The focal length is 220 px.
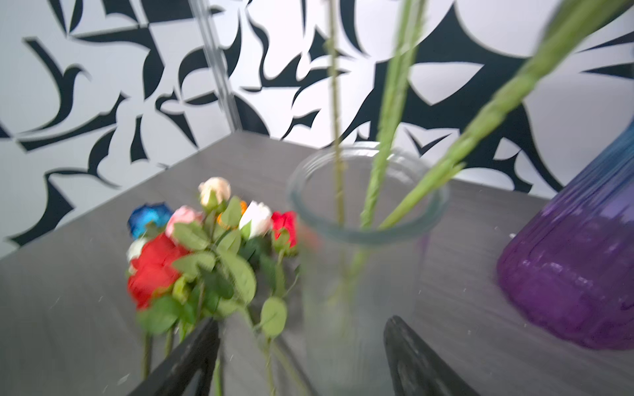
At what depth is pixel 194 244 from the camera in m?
0.29

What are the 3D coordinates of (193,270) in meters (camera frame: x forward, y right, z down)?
(0.279, -0.138, 0.082)

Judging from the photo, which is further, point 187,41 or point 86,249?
point 187,41

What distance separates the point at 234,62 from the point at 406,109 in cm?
50.6

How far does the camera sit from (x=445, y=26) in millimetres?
352

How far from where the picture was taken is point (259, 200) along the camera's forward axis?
44.0 cm

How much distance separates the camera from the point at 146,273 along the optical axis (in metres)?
0.26

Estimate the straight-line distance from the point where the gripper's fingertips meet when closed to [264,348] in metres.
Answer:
0.18

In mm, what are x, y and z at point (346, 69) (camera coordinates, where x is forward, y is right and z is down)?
(477, 92, -264)

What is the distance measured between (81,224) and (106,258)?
0.15 metres

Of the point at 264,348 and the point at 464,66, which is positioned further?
the point at 464,66

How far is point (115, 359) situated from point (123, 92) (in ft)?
1.79

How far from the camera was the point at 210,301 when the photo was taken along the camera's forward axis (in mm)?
272

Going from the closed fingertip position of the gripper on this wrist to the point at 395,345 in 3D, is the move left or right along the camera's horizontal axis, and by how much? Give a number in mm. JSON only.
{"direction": "right", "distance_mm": 36}

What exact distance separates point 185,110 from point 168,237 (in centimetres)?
49.4

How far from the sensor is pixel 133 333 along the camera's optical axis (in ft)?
0.89

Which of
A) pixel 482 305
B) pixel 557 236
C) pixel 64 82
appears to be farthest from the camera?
pixel 64 82

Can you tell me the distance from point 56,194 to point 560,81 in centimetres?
93.5

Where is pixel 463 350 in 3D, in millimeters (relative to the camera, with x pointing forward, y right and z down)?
(215, 156, 137)

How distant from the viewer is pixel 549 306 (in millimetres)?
202

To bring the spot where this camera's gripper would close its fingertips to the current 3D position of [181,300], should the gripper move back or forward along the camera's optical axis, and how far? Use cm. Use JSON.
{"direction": "forward", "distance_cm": 16.1}

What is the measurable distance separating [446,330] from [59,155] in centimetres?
75.1

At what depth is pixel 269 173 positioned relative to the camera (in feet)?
1.68

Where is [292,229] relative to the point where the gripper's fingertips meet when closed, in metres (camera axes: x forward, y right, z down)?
(0.215, -0.014, -0.012)

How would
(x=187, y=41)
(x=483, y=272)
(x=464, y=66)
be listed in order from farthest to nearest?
(x=187, y=41) → (x=464, y=66) → (x=483, y=272)

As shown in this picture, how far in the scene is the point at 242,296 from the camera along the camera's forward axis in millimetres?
252
